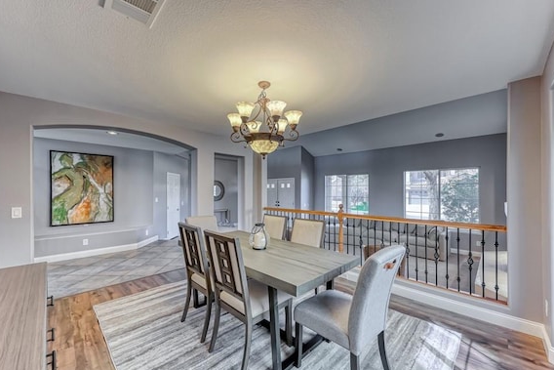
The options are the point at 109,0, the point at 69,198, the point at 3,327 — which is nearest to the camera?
the point at 3,327

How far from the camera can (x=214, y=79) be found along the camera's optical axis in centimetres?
235

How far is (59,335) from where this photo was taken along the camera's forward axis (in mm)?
2169

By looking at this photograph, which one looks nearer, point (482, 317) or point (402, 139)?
point (482, 317)

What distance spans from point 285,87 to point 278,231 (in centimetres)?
182

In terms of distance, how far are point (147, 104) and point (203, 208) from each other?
2056mm

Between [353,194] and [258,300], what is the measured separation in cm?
716

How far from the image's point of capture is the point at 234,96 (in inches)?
108

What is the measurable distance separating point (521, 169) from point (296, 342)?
266cm

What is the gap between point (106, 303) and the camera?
2821mm

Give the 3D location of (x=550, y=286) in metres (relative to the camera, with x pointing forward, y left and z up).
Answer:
(2.02, -2.22, -0.83)

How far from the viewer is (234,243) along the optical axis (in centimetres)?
169

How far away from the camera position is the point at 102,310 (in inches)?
104

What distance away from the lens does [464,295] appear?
8.94 feet

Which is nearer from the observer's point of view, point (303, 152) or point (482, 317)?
point (482, 317)

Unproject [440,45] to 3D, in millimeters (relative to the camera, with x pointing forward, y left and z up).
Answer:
(1878, -1206, 1031)

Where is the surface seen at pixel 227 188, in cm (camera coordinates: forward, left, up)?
(915, 189, -16)

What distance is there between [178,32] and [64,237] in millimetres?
4972

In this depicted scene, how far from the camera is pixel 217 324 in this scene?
6.39ft

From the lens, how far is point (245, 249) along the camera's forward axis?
8.10 feet

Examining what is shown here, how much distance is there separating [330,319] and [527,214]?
7.37 feet

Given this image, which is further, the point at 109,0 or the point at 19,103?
the point at 19,103

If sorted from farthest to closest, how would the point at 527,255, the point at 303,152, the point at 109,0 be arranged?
the point at 303,152 → the point at 527,255 → the point at 109,0
